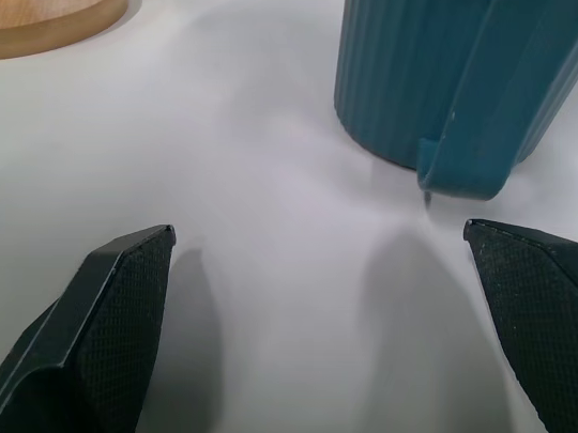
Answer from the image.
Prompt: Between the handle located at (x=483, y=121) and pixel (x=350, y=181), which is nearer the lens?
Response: The handle located at (x=483, y=121).

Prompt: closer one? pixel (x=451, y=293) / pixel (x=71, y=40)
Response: Pixel (x=451, y=293).

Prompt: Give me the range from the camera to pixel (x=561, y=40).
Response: 3.3 in.

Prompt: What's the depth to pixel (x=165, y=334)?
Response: 3.8 in.

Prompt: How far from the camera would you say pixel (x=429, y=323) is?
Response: 4.0 in.

